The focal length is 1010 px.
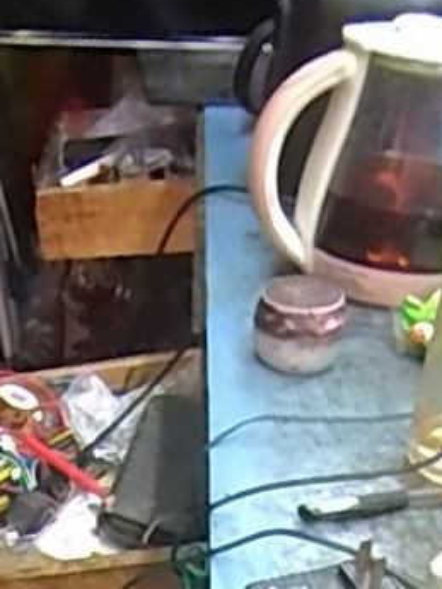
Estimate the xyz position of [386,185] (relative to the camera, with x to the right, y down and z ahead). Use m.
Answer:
(0.128, -0.083, 0.822)

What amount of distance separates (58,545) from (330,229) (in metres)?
0.325

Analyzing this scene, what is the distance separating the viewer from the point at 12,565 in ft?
2.210

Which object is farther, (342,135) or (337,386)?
(342,135)

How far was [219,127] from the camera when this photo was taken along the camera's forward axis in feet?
4.174

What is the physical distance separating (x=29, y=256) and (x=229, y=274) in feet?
3.903

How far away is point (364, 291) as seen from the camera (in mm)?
815

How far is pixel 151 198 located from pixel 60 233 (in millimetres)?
133

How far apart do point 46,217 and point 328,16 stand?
1.918 ft

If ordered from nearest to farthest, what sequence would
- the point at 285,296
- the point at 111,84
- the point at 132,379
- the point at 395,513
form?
the point at 395,513
the point at 285,296
the point at 132,379
the point at 111,84

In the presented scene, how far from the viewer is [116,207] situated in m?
1.410

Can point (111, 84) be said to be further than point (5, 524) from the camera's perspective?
Yes

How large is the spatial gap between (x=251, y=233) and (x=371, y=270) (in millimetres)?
156

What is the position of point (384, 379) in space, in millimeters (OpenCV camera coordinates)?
(115, 61, 719)

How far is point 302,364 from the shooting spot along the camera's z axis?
0.702 m

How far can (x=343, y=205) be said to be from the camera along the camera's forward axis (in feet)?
2.666

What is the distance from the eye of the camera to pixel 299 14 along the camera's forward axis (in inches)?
36.82

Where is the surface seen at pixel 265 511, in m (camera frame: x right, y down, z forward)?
(0.025, 0.121, 0.556)

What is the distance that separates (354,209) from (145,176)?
0.636 metres

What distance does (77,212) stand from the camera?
1.399 meters

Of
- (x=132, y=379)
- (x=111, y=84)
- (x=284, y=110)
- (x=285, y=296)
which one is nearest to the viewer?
(x=285, y=296)

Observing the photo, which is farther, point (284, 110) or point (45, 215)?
point (45, 215)

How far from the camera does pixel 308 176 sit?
2.726 feet
